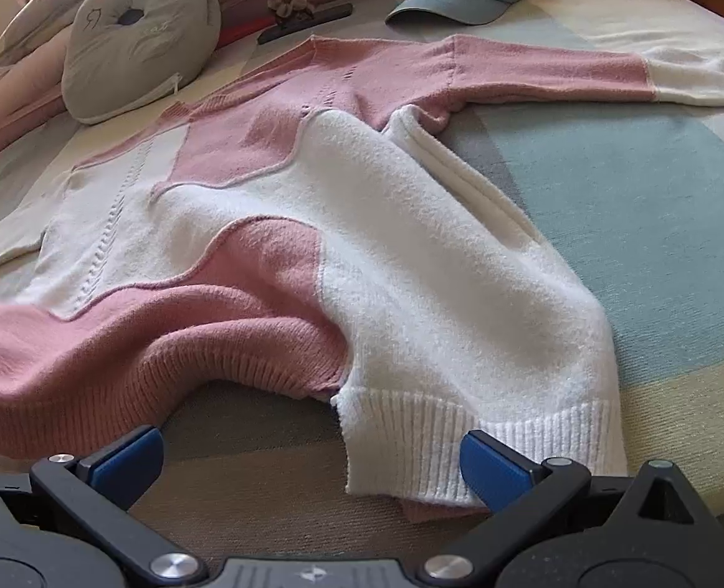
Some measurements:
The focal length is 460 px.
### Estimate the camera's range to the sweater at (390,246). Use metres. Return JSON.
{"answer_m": 0.23}

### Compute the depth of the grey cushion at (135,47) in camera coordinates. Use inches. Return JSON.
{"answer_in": 24}

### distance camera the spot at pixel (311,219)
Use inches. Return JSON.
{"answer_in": 11}

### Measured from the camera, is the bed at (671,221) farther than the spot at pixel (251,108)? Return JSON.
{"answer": false}

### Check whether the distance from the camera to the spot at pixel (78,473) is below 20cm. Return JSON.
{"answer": true}

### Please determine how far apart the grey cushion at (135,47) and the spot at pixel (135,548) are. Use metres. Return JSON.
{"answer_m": 0.77}

